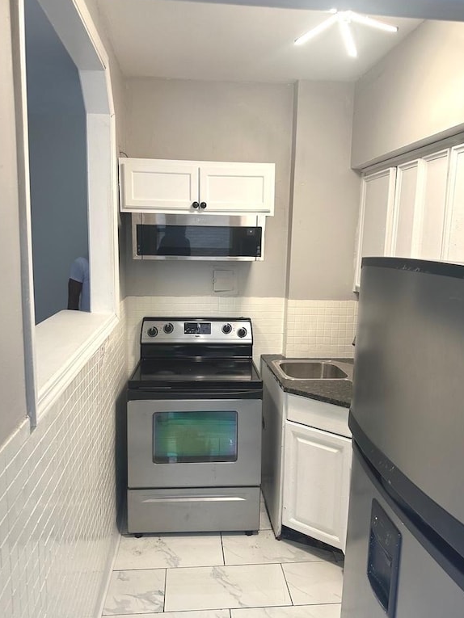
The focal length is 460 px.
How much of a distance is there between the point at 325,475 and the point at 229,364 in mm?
846

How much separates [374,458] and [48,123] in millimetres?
3131

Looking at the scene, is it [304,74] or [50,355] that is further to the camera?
[304,74]

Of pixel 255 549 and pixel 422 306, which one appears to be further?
pixel 255 549

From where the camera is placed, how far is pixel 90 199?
2227 mm

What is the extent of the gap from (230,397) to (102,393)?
2.30 ft

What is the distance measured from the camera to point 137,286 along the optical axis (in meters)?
2.88

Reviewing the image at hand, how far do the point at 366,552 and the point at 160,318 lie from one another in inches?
75.4

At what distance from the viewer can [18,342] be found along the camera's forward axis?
0.97 meters

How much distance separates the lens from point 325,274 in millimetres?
2855

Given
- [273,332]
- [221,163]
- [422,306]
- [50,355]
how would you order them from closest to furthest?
[422,306] → [50,355] → [221,163] → [273,332]

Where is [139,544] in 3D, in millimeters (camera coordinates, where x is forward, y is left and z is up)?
(2417, 485, -1237)

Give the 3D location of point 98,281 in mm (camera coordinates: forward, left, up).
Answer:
(2245, 650, 134)

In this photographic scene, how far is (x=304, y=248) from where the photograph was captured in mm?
2832

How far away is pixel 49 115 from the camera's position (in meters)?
3.21

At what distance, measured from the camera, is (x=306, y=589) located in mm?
2128

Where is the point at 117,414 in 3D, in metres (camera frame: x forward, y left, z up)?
(2.50, 0.62, -0.57)

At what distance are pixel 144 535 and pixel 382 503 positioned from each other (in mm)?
1790

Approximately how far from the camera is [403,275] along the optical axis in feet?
3.32

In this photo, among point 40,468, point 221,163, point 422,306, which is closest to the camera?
point 422,306

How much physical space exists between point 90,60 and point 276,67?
1.09m

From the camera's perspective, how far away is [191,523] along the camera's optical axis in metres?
2.47

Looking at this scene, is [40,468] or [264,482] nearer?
[40,468]
